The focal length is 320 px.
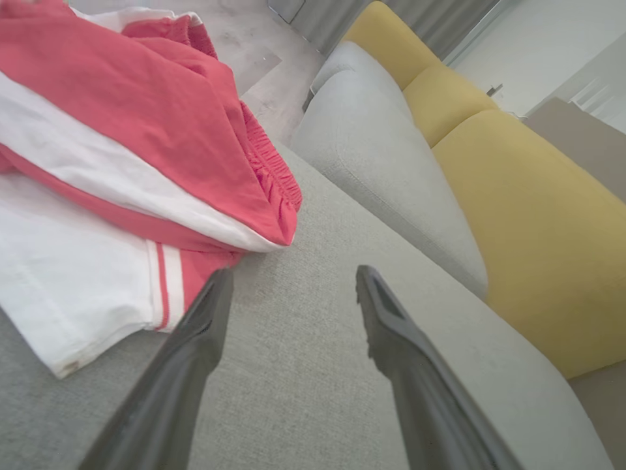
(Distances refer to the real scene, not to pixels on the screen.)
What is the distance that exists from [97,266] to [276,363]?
0.12 m

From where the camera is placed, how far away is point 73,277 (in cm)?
14.0

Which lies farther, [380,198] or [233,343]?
[380,198]

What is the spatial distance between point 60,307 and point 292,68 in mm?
2394

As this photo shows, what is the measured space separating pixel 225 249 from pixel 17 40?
0.16 metres

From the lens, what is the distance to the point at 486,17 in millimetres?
3034

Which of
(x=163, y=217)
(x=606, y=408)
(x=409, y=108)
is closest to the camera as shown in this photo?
(x=163, y=217)

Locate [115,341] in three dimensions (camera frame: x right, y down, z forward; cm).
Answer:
(-9.4, 5.0, 14.2)

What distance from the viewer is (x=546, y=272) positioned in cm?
78.5

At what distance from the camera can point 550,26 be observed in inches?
81.15

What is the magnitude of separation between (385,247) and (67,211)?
34.2cm

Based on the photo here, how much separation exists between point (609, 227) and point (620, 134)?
2.482 feet

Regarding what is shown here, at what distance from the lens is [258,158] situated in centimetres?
24.2

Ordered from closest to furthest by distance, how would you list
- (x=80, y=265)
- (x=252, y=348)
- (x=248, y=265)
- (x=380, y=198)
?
(x=80, y=265) < (x=252, y=348) < (x=248, y=265) < (x=380, y=198)

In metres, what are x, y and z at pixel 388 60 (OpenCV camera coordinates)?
(0.587, -1.371, 2.582)

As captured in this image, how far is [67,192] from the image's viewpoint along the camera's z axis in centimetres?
14.7

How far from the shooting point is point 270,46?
2218 mm

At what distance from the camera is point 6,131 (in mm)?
137

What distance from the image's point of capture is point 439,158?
5.054 ft

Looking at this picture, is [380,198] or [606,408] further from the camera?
[606,408]

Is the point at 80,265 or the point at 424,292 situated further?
the point at 424,292

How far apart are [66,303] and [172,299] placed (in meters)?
0.05

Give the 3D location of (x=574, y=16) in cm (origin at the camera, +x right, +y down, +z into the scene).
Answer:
(153.0, -128.0, 191.5)
